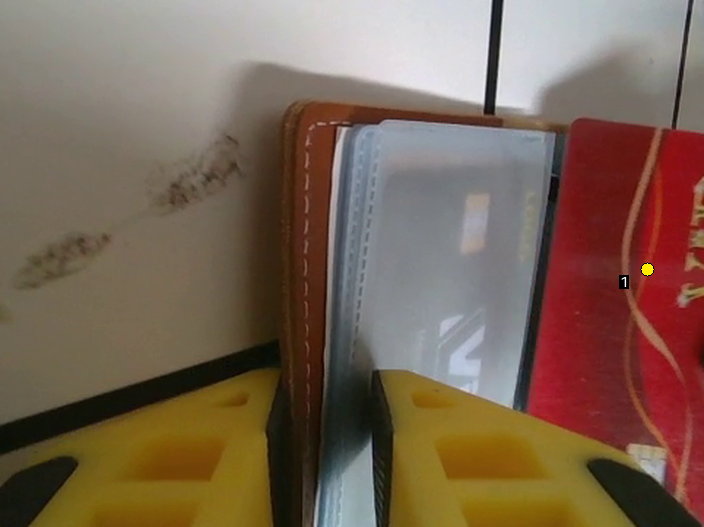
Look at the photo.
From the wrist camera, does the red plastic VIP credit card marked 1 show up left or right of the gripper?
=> right
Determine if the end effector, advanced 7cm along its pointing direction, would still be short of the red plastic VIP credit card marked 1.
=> no
